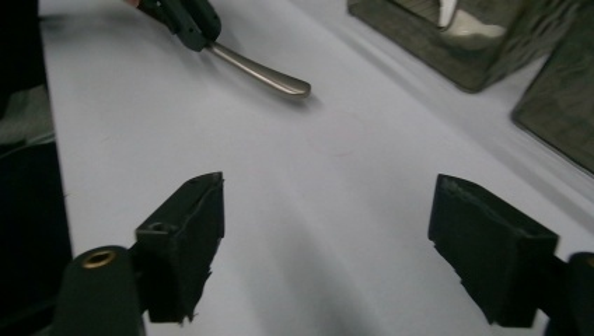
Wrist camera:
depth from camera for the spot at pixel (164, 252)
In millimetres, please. around 65 millimetres
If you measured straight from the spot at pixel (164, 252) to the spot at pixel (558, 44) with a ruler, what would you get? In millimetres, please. around 204 millimetres
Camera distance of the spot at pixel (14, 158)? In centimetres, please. around 28.7 centimetres
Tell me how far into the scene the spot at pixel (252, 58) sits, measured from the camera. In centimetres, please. around 25.7 centimetres
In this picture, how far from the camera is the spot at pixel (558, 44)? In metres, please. around 0.156 metres
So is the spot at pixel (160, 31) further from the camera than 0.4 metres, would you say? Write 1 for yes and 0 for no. 0
